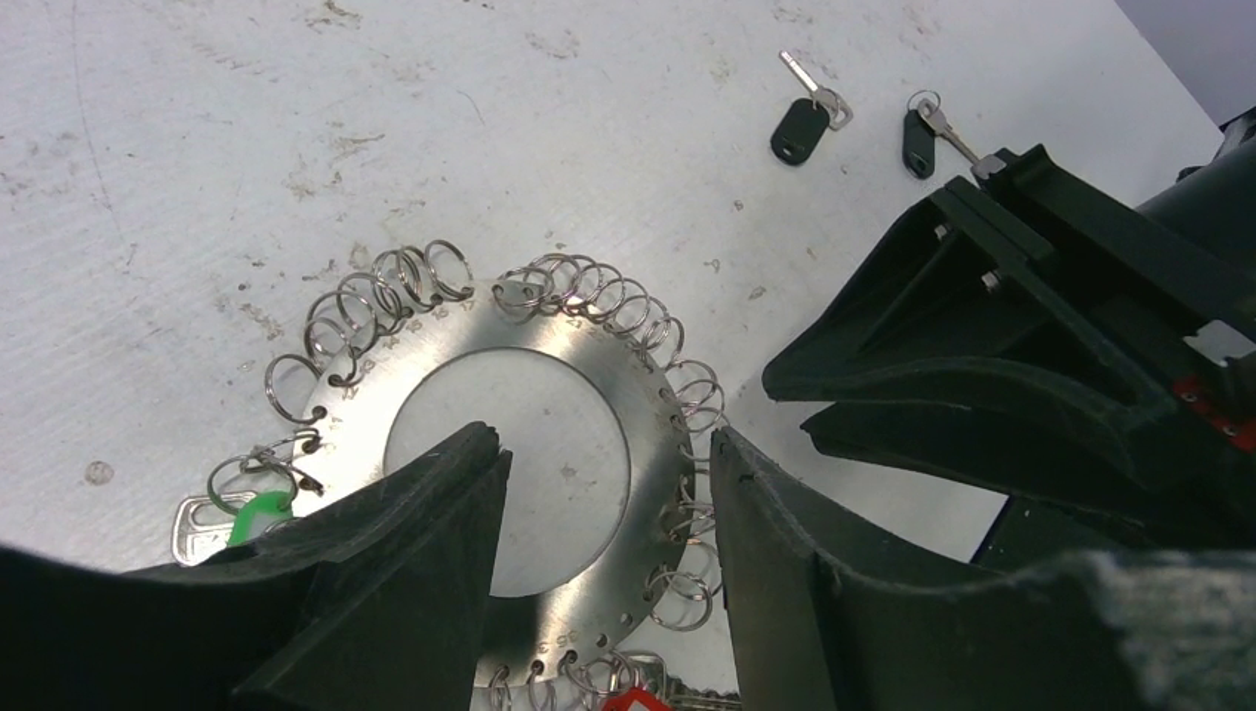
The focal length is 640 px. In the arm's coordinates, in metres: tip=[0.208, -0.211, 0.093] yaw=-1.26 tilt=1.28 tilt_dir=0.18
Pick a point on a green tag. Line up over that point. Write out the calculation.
Green tag: at (268, 510)
Going straight down, the gripper lands at: (516, 492)
Gap right in the picture ≈ -0.075 m
Gap up in the picture ≈ -0.012 m
Picture right, in the arm's axes = (cos(yaw), sin(yaw)) = (cos(-1.26), sin(-1.26)) = (0.306, -0.952)
Picture up, in the arm's axes = (-sin(yaw), cos(yaw)) = (0.952, 0.306)
Move = gap right × picture right + gap up × picture up = -0.075 × (0.306, -0.952) + (-0.012) × (0.952, 0.306) = (-0.034, 0.068) m
Target = tip + move = (0.208, -0.211) + (-0.034, 0.068) = (0.174, -0.143) m
Length of the move = √((-0.034)² + 0.068²) = 0.076 m
Lined up to begin with (within 0.02 m)? 0.076 ≥ 0.02, so no
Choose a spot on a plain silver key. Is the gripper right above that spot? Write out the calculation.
Plain silver key: at (825, 97)
Going straight down, the gripper lands at: (516, 492)
Gap right in the picture ≈ 0.153 m
Gap up in the picture ≈ 0.223 m
Picture right, in the arm's axes = (cos(yaw), sin(yaw)) = (cos(-1.26), sin(-1.26)) = (0.306, -0.952)
Picture up, in the arm's axes = (-sin(yaw), cos(yaw)) = (0.952, 0.306)
Move = gap right × picture right + gap up × picture up = 0.153 × (0.306, -0.952) + 0.223 × (0.952, 0.306) = (0.259, -0.077) m
Target = tip + move = (0.208, -0.211) + (0.259, -0.077) = (0.467, -0.288) m
Length of the move = √(0.259² + (-0.077)²) = 0.270 m
Lined up (within 0.02 m)? 0.270 ≥ 0.02, so no
